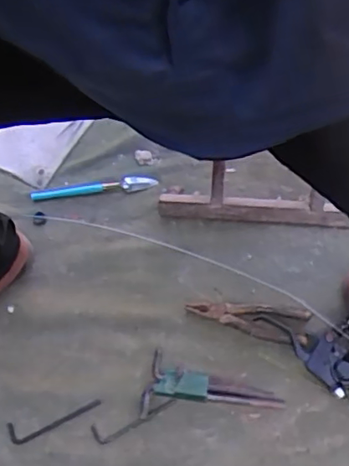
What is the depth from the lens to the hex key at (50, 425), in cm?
74.7
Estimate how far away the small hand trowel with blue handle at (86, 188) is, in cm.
92.7
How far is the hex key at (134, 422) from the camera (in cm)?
73.6
